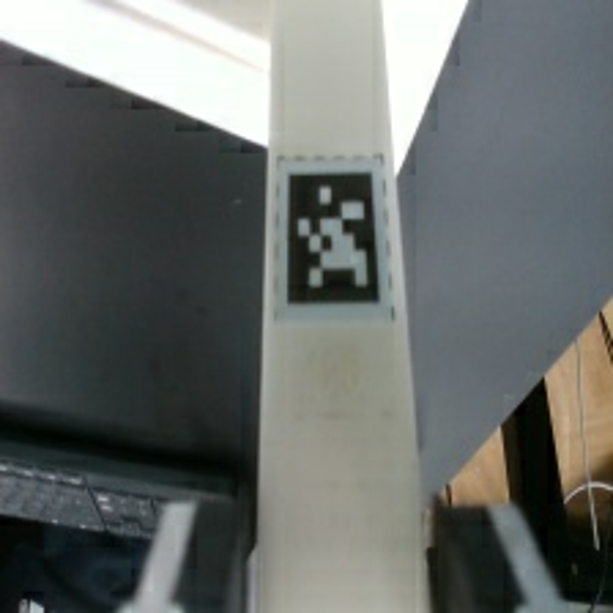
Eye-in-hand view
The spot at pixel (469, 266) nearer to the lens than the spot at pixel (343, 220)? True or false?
False.

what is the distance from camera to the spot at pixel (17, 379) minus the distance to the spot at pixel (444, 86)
156mm.

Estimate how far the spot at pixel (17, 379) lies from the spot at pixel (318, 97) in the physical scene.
360mm.

